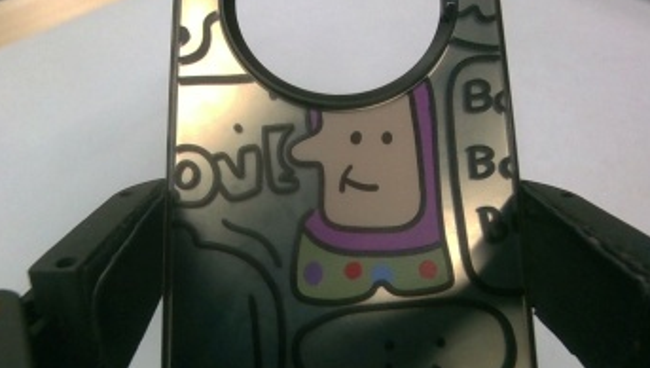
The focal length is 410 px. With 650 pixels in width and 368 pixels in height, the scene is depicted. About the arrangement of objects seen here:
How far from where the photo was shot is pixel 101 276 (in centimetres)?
6.1

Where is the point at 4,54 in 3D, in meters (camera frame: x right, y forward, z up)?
(-0.201, 0.243, 0.082)

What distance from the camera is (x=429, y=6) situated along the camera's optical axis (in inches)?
11.52

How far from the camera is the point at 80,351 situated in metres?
0.060

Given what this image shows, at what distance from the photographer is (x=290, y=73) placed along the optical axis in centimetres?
24.6

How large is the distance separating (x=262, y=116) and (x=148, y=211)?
1.14 inches

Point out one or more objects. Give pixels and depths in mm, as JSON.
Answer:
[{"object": "phone case", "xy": [343, 224], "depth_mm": 81}]

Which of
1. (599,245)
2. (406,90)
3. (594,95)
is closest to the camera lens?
(599,245)

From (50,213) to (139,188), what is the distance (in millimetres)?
135

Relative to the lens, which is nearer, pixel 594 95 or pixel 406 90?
pixel 406 90

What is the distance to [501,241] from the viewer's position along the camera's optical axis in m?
0.083

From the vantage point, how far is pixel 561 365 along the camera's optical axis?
0.524 ft

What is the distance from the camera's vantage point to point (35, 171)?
197 mm

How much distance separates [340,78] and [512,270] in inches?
7.21

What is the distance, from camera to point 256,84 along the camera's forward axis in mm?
85

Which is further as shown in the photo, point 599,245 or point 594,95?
point 594,95

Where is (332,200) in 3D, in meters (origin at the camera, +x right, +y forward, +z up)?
(0.001, 0.082, -0.003)

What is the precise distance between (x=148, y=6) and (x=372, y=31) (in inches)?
6.17
